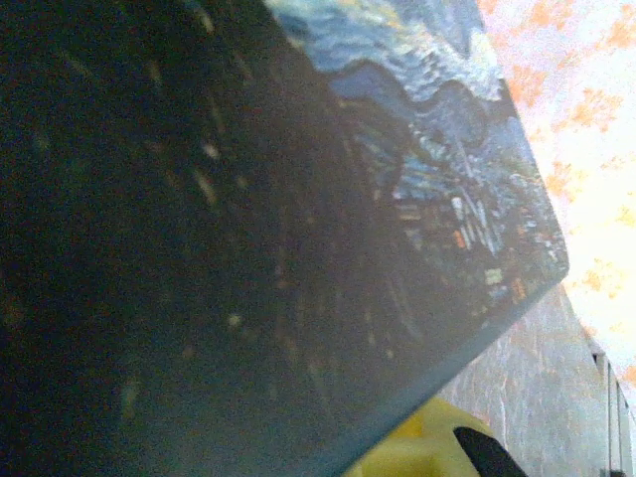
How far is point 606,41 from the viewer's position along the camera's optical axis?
1.574 ft

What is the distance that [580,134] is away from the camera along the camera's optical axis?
1.689ft

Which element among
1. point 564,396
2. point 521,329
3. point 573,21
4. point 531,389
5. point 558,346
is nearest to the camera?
point 531,389

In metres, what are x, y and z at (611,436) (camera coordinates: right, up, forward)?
(0.323, -0.213, 0.419)

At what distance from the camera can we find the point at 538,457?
0.822 ft

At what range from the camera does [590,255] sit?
53.7 centimetres

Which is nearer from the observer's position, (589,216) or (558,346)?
(558,346)

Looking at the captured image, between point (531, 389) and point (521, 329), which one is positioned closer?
point (531, 389)

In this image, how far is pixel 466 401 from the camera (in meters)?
0.201

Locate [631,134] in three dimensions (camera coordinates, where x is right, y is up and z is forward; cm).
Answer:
(39.9, 13.1, 48.5)

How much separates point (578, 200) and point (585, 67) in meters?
0.172

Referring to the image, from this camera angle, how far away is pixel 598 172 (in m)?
0.512

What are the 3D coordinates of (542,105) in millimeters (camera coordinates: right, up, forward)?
(315, 184, 533)

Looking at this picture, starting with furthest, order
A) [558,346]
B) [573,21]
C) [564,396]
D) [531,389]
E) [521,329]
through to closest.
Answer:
[573,21] > [558,346] > [564,396] > [521,329] > [531,389]

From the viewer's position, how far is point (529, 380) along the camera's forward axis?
282 mm

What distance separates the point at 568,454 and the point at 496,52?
19.78 inches

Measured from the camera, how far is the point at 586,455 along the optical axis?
33.1 cm

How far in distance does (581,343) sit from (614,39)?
1.220 ft

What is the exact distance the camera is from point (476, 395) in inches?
8.35

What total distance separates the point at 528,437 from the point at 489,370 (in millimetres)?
59

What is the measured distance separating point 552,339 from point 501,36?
0.420 m

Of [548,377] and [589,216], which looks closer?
[548,377]

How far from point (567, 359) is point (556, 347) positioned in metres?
0.037
